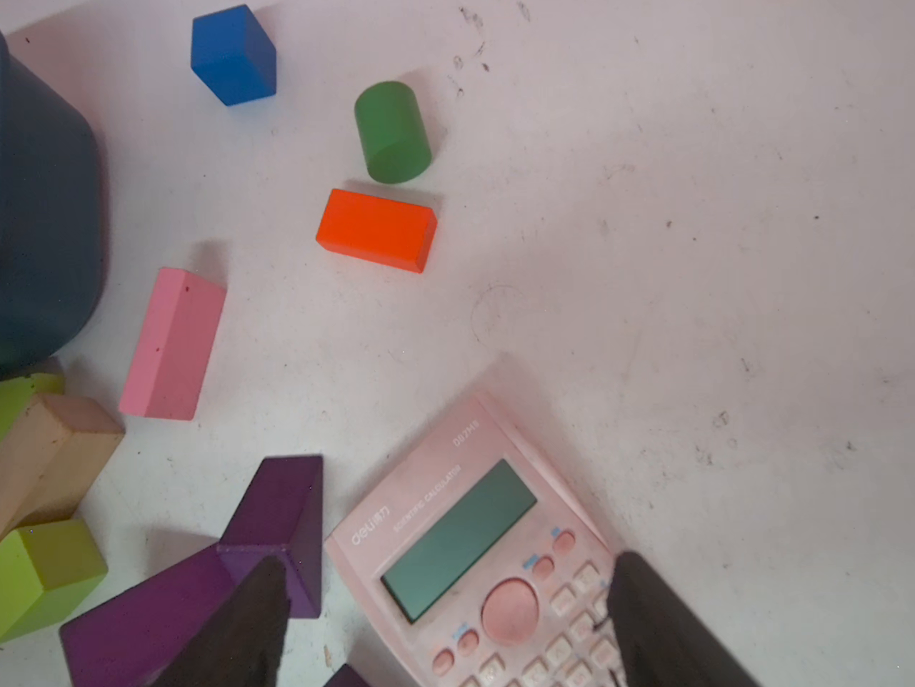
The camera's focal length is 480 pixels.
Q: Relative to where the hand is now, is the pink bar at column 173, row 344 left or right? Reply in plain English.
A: From the hand's current position, the pink bar at column 173, row 344 is to the left.
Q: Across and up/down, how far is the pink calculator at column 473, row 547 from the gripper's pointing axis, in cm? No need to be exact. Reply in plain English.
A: The in-plane displacement from the gripper axis to the pink calculator at column 473, row 547 amounts to 1 centimeter right and 6 centimeters down.
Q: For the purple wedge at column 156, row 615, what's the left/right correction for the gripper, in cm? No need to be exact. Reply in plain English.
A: The lateral shift required before the jaws line up with the purple wedge at column 156, row 615 is 11 centimeters left.
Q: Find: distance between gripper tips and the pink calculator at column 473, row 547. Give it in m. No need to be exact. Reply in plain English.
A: Measured from the fingertips, the pink calculator at column 473, row 547 is 0.09 meters away.
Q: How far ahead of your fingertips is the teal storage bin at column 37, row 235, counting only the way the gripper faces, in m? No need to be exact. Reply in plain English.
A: Along the tool axis, the teal storage bin at column 37, row 235 sits beyond the tool tip by 0.14 meters.
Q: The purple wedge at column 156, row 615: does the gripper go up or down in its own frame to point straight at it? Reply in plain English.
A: For pointing at the purple wedge at column 156, row 615, the required vertical shift in the end effector's frame is down.
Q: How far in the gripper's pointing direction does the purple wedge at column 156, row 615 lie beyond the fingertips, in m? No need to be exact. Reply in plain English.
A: Along where the gripper points, the separation between its tips and the purple wedge at column 156, row 615 is 0.05 meters.
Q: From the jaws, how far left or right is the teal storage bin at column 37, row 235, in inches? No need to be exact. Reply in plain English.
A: The horizontal offset in the image from the tool tip to the teal storage bin at column 37, row 235 is 7 inches left.
